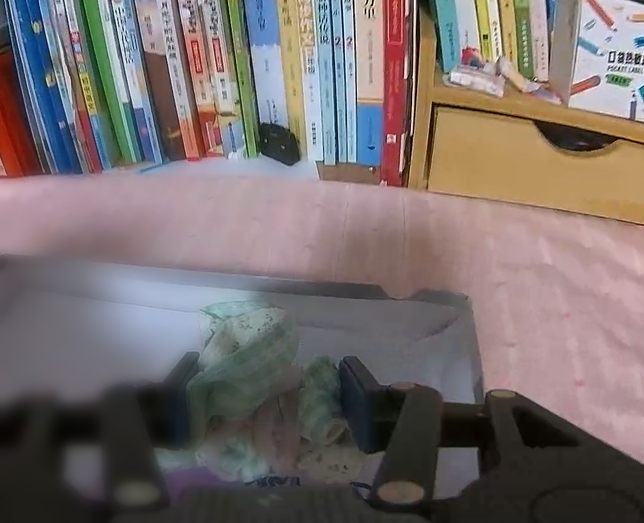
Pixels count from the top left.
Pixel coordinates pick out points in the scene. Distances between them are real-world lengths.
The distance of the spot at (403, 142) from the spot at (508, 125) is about 8.5 centimeters.
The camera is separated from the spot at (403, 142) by 34.4 centimeters.
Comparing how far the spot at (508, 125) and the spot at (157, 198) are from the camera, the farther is the spot at (157, 198).
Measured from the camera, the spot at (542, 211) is 33.6 centimeters away.
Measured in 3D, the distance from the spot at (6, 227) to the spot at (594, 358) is 45.9 centimeters.
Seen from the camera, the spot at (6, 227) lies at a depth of 32.6 centimeters.
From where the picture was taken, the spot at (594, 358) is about 23.3 centimeters away.
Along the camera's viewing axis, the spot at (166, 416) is 9.1 centimeters out.
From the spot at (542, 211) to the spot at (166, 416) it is 33.4 centimeters.
